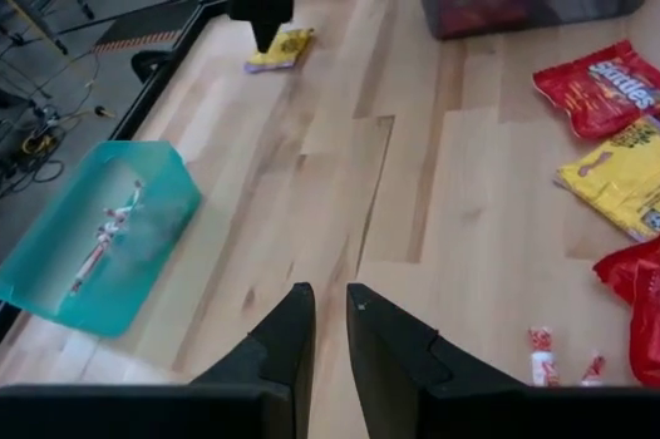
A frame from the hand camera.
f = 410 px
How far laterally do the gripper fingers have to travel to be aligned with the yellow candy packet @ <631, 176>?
19.7 centimeters to the right.
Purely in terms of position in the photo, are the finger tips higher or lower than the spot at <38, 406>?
Higher.
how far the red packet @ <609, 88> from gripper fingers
31.5 centimeters.
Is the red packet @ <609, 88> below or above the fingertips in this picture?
Above.
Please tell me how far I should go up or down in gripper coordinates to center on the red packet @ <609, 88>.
5.2 centimeters up.
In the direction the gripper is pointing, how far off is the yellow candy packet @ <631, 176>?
14.8 centimeters.
